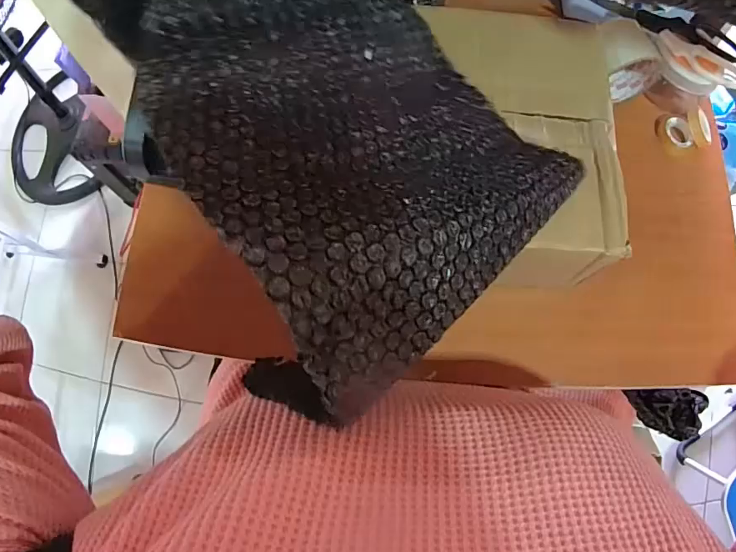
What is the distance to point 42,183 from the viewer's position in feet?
4.005

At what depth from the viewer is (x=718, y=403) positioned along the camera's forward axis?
42.49 inches

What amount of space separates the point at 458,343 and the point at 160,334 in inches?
10.53

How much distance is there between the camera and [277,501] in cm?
21.4

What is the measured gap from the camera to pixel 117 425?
107.1 cm

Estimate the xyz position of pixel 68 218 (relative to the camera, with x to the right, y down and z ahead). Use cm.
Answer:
(-80.0, -13.6, 119.5)

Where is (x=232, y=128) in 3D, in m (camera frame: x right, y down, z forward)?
(-0.070, -0.075, 0.249)

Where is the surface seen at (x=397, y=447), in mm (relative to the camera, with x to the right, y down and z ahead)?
(15, 92, 265)

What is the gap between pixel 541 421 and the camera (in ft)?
0.923

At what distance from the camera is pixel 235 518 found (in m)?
0.197

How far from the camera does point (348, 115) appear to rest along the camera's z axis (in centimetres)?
28.7

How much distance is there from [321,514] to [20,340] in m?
0.248

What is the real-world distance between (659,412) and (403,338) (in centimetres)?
55.6

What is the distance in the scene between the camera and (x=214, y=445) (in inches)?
9.96

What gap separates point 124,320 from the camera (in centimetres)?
42.9

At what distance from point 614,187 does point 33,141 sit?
151.9 centimetres

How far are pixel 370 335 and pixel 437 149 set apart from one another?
0.418 ft
